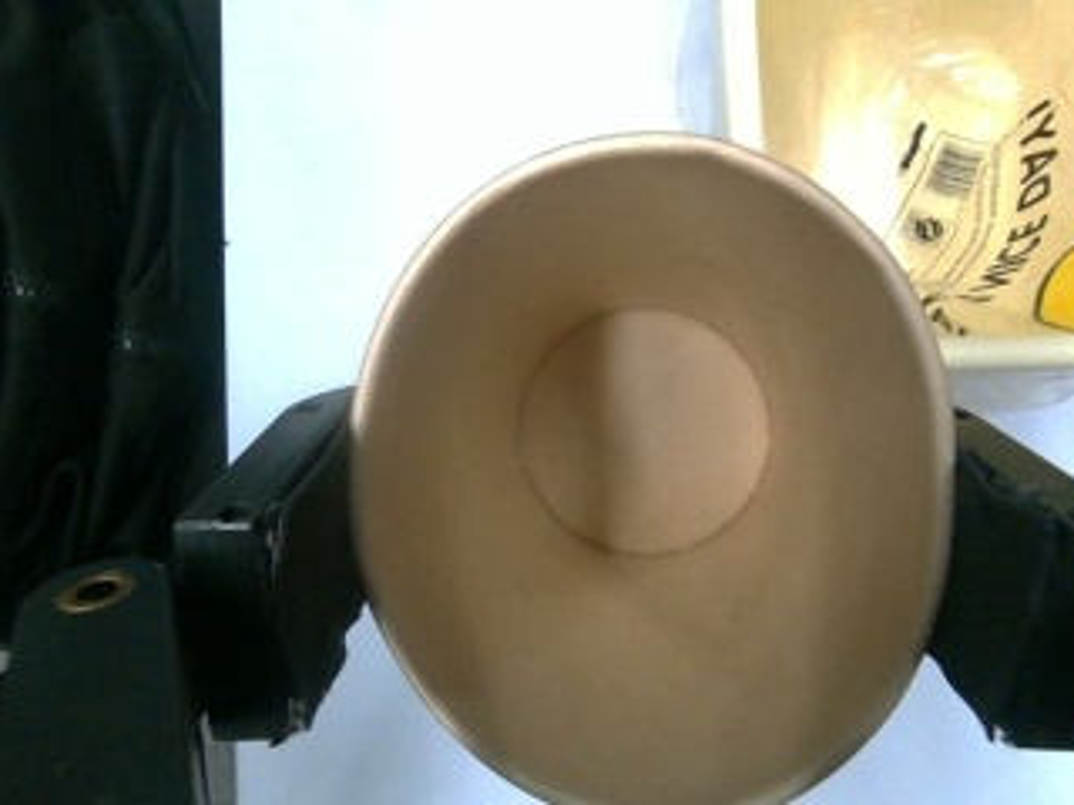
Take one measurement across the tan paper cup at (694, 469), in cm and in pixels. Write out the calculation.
Real size ~ 6.4 cm
Edge pixels: (357, 469), (948, 469)
Size in pixels = 948 - 357 = 591 px
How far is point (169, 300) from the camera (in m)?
0.335
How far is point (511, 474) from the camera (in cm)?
14.0
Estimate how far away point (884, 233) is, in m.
0.301
